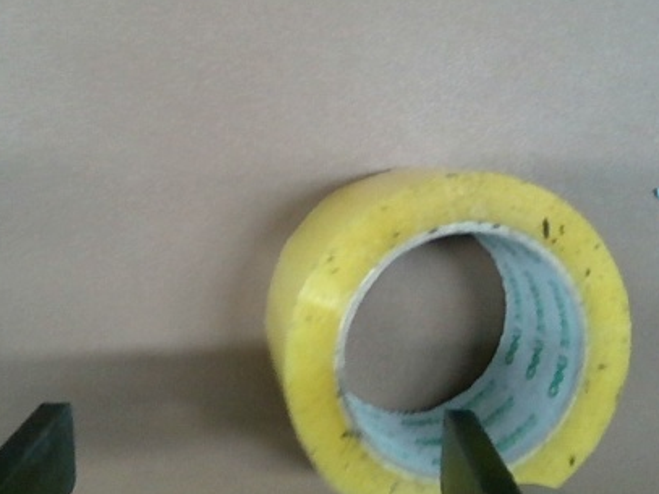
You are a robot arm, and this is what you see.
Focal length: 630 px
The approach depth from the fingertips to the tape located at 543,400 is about 43 mm.
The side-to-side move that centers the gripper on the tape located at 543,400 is 92 mm to the right.
